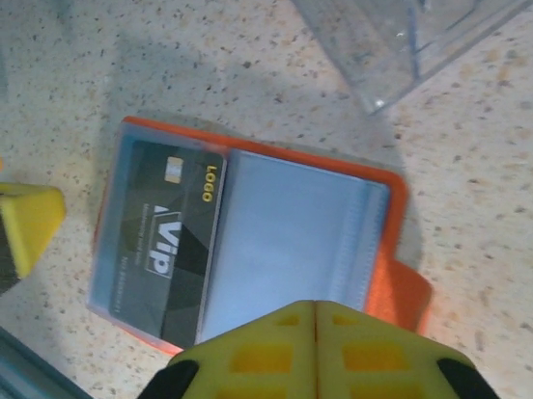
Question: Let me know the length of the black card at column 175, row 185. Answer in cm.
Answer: Looks like 8.5 centimetres.

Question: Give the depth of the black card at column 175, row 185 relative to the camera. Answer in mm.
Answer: 169 millimetres from the camera.

